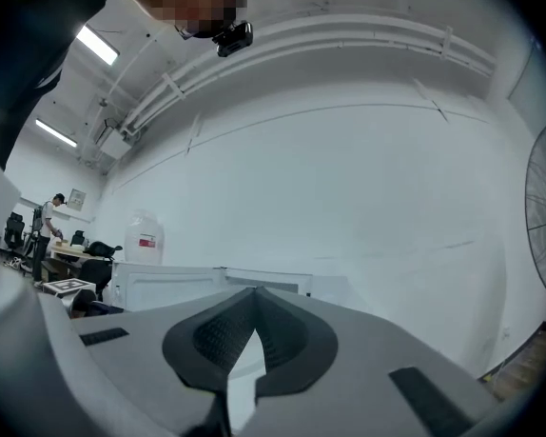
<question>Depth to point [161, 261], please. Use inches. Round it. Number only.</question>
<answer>41</answer>
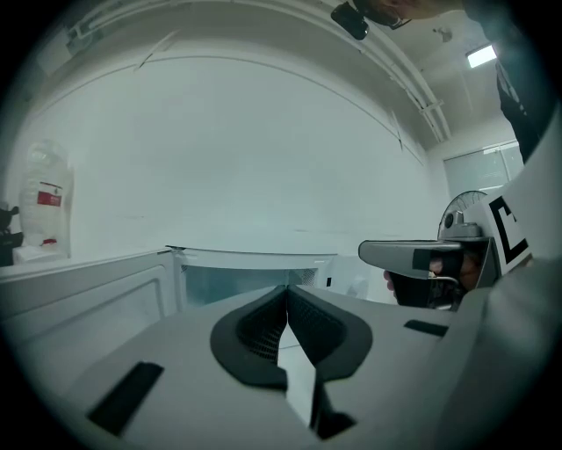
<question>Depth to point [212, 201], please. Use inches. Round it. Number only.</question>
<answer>19</answer>
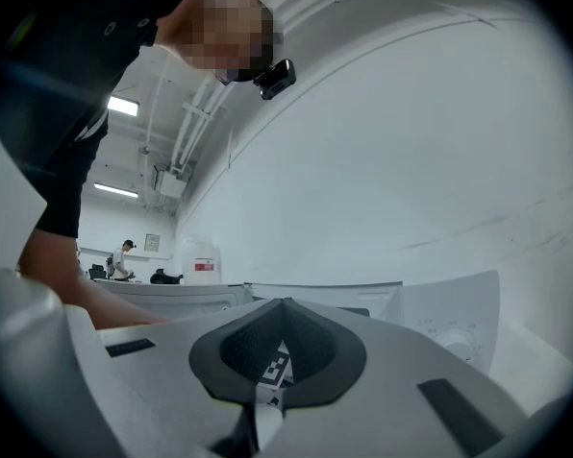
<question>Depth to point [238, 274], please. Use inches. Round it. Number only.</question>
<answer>38</answer>
